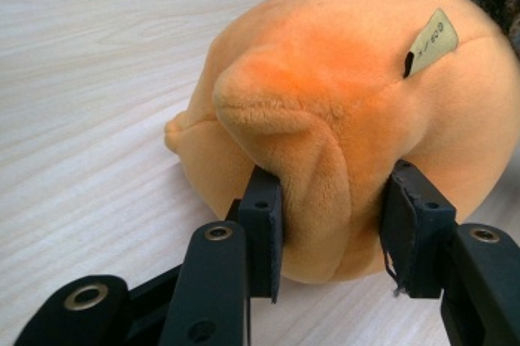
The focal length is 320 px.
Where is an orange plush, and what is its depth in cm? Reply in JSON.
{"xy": [309, 109], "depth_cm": 8.1}
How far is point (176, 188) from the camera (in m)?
0.16
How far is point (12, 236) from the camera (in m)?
0.13
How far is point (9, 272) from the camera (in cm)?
12.2
